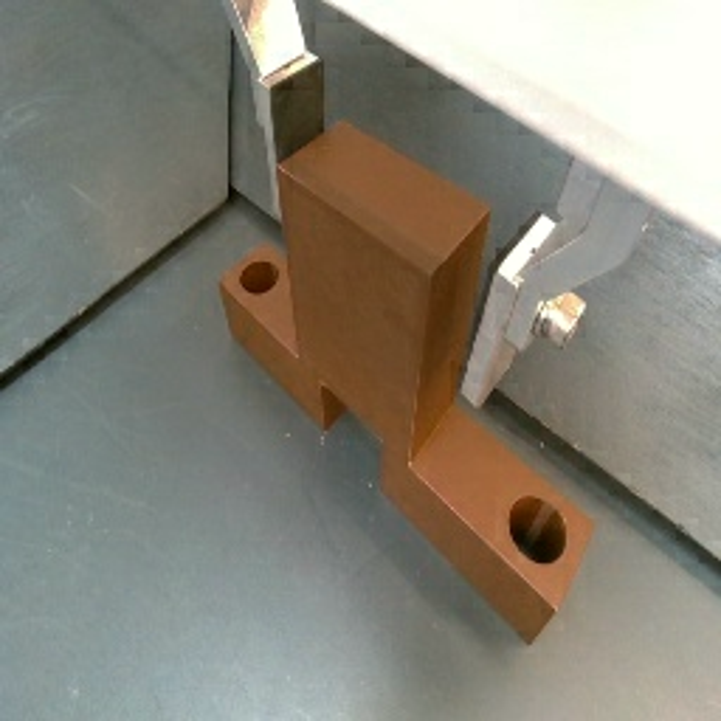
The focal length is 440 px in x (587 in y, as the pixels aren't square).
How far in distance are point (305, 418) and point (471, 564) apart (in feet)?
0.299

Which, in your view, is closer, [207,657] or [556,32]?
[556,32]

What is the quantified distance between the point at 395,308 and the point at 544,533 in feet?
0.302

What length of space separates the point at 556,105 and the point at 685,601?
17.2 cm

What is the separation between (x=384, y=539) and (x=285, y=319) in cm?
8.5

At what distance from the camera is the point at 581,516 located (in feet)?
0.504

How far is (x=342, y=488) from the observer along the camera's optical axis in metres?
0.195

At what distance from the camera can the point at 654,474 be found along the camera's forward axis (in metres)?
0.177

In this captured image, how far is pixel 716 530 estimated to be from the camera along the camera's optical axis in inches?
6.57

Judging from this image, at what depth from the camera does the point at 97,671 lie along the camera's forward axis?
6.30 inches

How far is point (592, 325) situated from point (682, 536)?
2.93 inches

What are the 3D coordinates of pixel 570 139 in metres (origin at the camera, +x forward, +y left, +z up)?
(0.067, -0.034, 0.026)

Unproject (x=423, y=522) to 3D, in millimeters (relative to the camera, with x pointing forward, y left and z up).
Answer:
(177, -29, -48)

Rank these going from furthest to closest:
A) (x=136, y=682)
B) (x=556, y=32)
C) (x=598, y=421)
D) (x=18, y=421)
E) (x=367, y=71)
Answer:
(x=367, y=71), (x=18, y=421), (x=598, y=421), (x=136, y=682), (x=556, y=32)

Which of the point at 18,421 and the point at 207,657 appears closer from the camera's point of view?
the point at 207,657

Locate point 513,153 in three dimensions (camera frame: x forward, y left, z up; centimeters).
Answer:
(20.8, -7.7, 7.5)

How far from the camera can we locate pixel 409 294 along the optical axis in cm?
12.2

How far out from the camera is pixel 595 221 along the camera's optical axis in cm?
9.1

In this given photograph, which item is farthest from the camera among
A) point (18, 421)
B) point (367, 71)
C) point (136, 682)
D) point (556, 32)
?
point (367, 71)

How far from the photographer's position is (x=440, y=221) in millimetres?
123

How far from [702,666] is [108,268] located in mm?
306

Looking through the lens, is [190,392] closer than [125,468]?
No

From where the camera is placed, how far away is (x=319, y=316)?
16.3 cm
